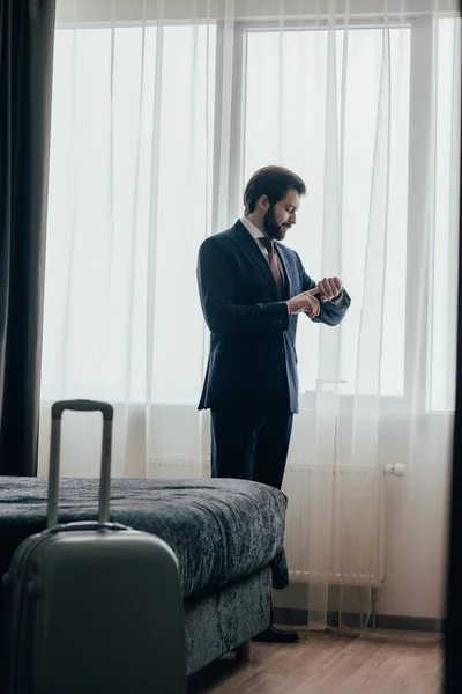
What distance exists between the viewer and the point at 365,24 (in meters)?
3.84

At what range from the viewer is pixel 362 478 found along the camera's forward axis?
3.69m

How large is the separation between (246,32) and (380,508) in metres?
1.87

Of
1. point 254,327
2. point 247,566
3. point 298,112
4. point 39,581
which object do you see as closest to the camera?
point 39,581

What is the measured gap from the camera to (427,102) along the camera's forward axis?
3785 millimetres

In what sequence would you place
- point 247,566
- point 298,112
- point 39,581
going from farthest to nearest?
point 298,112 → point 247,566 → point 39,581

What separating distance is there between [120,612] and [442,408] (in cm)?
229

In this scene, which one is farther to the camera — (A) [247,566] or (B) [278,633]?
(B) [278,633]

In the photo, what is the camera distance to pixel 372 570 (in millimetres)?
3660

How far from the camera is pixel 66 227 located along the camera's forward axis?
398cm

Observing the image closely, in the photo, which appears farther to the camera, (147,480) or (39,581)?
(147,480)

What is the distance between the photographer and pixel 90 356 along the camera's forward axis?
3.94 meters

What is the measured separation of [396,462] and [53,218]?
5.32 ft

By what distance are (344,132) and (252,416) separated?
3.92 feet

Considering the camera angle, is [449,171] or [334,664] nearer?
[334,664]

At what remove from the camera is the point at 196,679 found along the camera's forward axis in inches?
111

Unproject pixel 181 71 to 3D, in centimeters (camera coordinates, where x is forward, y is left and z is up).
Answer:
(393, 19, 106)

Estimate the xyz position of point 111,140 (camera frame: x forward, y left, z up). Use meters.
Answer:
(3.95, 0.46, 0.80)

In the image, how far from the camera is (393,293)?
3.80 metres

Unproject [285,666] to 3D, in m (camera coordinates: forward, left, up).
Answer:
(2.99, -0.16, -0.93)

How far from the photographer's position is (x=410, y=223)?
12.4ft

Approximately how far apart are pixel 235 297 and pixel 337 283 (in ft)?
1.11

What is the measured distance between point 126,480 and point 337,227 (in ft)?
4.51
